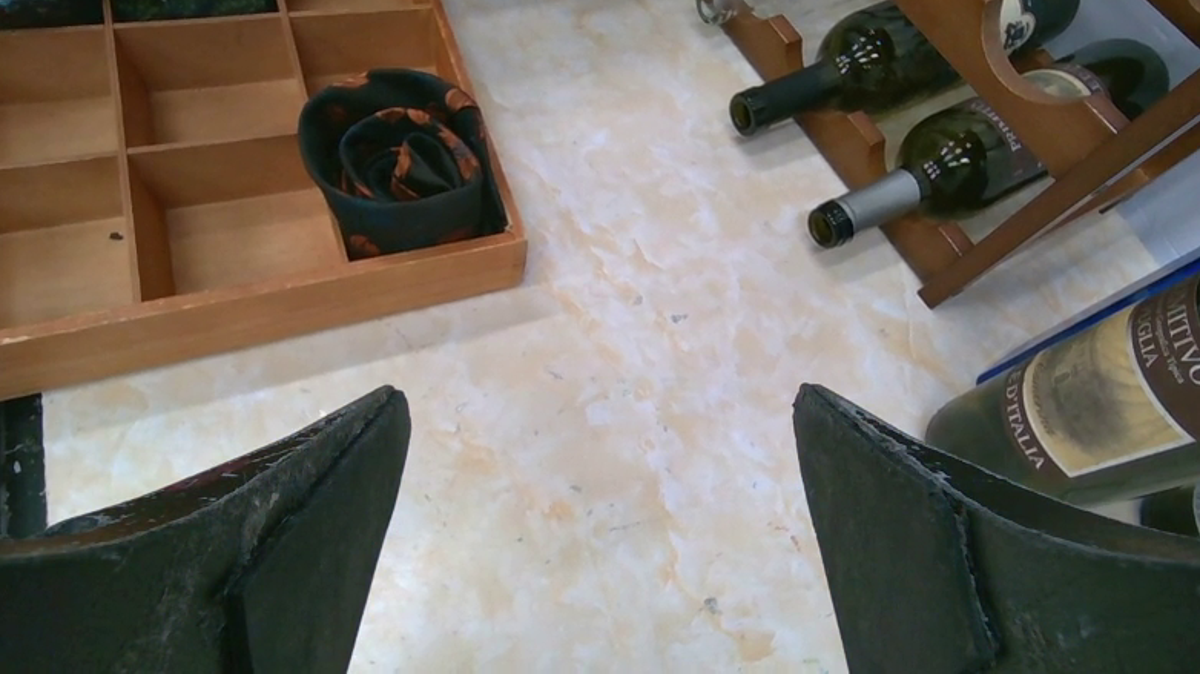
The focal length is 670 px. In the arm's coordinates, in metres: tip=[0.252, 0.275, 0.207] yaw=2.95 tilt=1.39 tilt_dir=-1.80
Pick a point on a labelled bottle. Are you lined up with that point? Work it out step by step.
Labelled bottle: at (1128, 416)
Where the gripper would land, going straight down: (514, 551)
Gap right in the image ≈ 0.223 m
Gap up in the image ≈ 0.036 m
Image right, in the arm's axes = (cos(yaw), sin(yaw)) = (cos(2.95), sin(2.95)) = (-0.982, 0.190)
Image up, in the arm's axes = (-sin(yaw), cos(yaw)) = (-0.190, -0.982)
Move = gap right * image right + gap up * image up = 0.223 * (-0.982, 0.190) + 0.036 * (-0.190, -0.982) = (-0.226, 0.007) m
New position = tip + move = (0.252, 0.275) + (-0.226, 0.007) = (0.026, 0.282) m
Distance to move = sqrt((-0.226)^2 + 0.007^2) = 0.226 m
Lined up (within 0.02 m)? 0.226 >= 0.02, so no
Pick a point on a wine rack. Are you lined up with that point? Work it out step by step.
Wine rack: at (1105, 155)
Where the gripper would land, going straight down: (514, 551)
Gap right in the image ≈ 0.250 m
Gap up in the image ≈ 0.163 m
Image right, in the arm's axes = (cos(yaw), sin(yaw)) = (cos(2.95), sin(2.95)) = (-0.982, 0.190)
Image up, in the arm's axes = (-sin(yaw), cos(yaw)) = (-0.190, -0.982)
Move = gap right * image right + gap up * image up = 0.250 * (-0.982, 0.190) + 0.163 * (-0.190, -0.982) = (-0.276, -0.113) m
New position = tip + move = (0.252, 0.275) + (-0.276, -0.113) = (-0.024, 0.162) m
Distance to move = sqrt((-0.276)^2 + (-0.113)^2) = 0.298 m
Lined up (within 0.02 m)? 0.298 >= 0.02, so no
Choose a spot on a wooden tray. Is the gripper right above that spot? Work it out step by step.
Wooden tray: at (157, 251)
Where the gripper would land, going straight down: (514, 551)
Gap right in the image ≈ -0.184 m
Gap up in the image ≈ 0.124 m
Image right, in the arm's axes = (cos(yaw), sin(yaw)) = (cos(2.95), sin(2.95)) = (-0.982, 0.190)
Image up, in the arm's axes = (-sin(yaw), cos(yaw)) = (-0.190, -0.982)
Move = gap right * image right + gap up * image up = -0.184 * (-0.982, 0.190) + 0.124 * (-0.190, -0.982) = (0.157, -0.157) m
New position = tip + move = (0.252, 0.275) + (0.157, -0.157) = (0.409, 0.118) m
Distance to move = sqrt(0.157^2 + (-0.157)^2) = 0.222 m
Lined up (within 0.02 m)? 0.222 >= 0.02, so no
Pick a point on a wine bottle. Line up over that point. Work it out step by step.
Wine bottle: at (970, 163)
Where the gripper would land, going straight down: (514, 551)
Gap right in the image ≈ 0.259 m
Gap up in the image ≈ 0.231 m
Image right, in the arm's axes = (cos(yaw), sin(yaw)) = (cos(2.95), sin(2.95)) = (-0.982, 0.190)
Image up, in the arm's axes = (-sin(yaw), cos(yaw)) = (-0.190, -0.982)
Move = gap right * image right + gap up * image up = 0.259 * (-0.982, 0.190) + 0.231 * (-0.190, -0.982) = (-0.298, -0.178) m
New position = tip + move = (0.252, 0.275) + (-0.298, -0.178) = (-0.046, 0.097) m
Distance to move = sqrt((-0.298)^2 + (-0.178)^2) = 0.347 m
Lined up before the move (within 0.02 m)? 0.347 >= 0.02, so no
